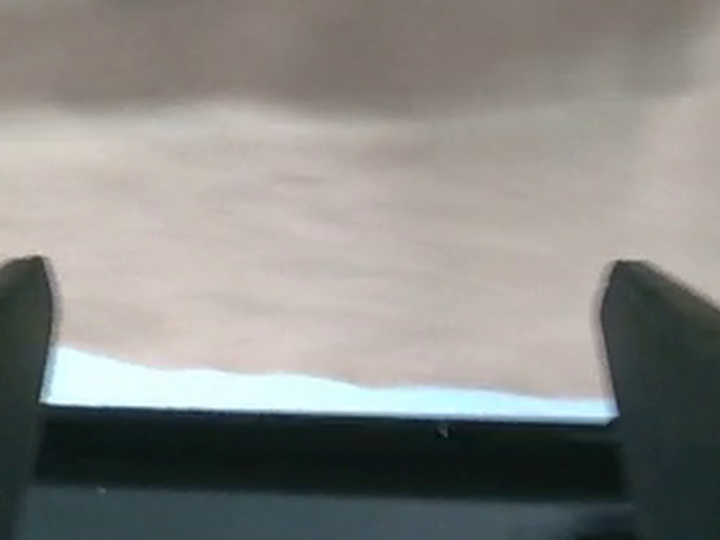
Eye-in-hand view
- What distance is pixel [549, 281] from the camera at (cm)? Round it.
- 20cm
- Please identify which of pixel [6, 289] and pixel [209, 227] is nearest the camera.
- pixel [6, 289]
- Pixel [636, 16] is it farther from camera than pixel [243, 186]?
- no
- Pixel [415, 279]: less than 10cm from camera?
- no
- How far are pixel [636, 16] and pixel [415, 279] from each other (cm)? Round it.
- 7cm
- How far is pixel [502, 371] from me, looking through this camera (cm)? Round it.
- 21cm
